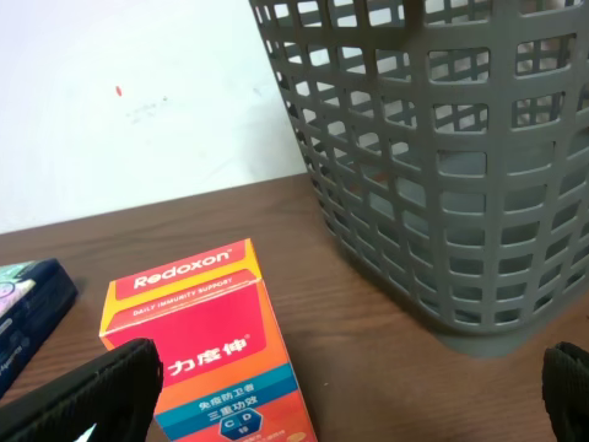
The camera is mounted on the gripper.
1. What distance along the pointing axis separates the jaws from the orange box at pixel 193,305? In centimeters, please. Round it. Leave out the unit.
6
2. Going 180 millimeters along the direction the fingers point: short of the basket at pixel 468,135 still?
No.
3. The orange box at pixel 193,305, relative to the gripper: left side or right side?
left
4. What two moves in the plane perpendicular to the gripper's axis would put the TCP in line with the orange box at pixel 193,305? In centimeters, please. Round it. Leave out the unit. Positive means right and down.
-7, 3
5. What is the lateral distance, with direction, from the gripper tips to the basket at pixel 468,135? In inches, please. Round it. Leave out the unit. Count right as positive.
2
